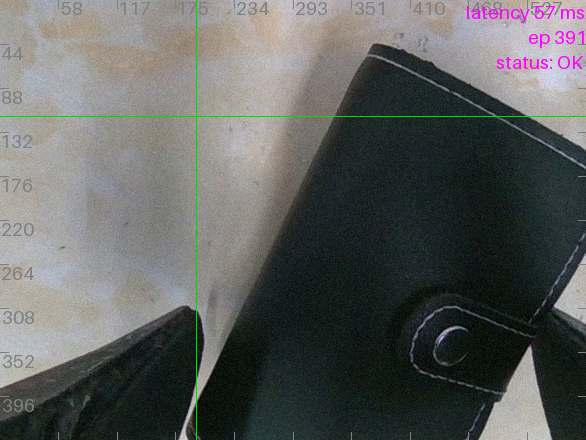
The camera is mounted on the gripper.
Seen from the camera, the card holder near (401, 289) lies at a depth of 12.1 cm.
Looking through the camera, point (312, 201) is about 12.5 cm away.
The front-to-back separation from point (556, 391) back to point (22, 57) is 3.3 cm.
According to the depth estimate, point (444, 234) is 11.9 cm from the camera.
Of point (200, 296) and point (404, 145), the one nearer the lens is point (404, 145).
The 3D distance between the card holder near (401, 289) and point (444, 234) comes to 1.6 cm.
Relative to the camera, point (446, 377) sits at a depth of 11.8 cm.
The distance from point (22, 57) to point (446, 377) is 13.1 cm.
